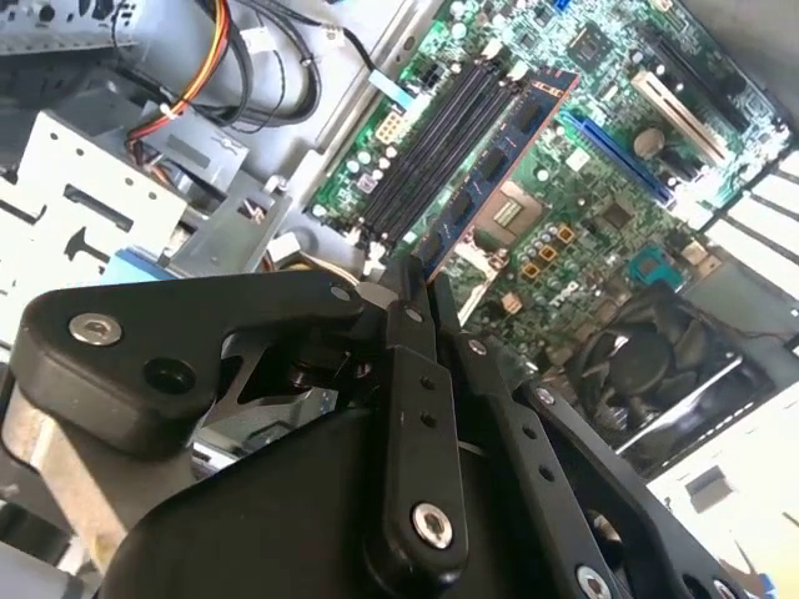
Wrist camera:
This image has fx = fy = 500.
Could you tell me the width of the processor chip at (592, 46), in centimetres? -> around 2.2 centimetres
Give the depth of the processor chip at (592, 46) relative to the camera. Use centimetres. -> around 30.7 centimetres
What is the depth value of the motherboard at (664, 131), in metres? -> around 0.333 metres
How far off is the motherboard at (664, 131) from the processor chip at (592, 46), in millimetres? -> around 79 millimetres
